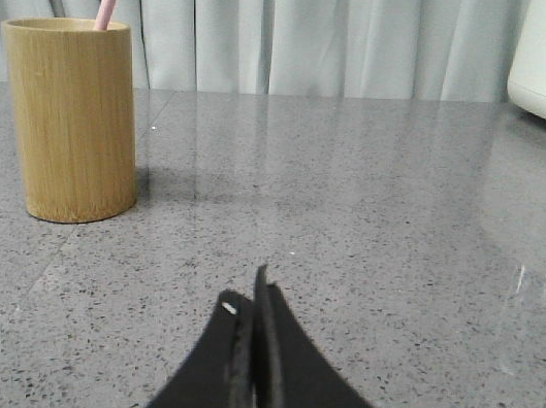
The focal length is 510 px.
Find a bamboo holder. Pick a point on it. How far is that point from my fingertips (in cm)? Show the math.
Where the fingertips would meet: at (254, 328), depth ≈ 11.7 cm
Bamboo holder: at (72, 120), depth ≈ 32.9 cm
Forward = object depth - fingertip depth = 32.9 - 11.7 = 21.2 cm
Right of the fingertips ≈ -11.2 cm
Down from the fingertips ≈ -7.6 cm
Distance = √(forward² + right² + down²) = √(21.2² + (-11.2)² + (-7.6)²) = 25.2 cm
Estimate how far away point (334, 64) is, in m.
0.76
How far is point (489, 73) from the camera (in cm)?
72.9
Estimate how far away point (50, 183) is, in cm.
34.6
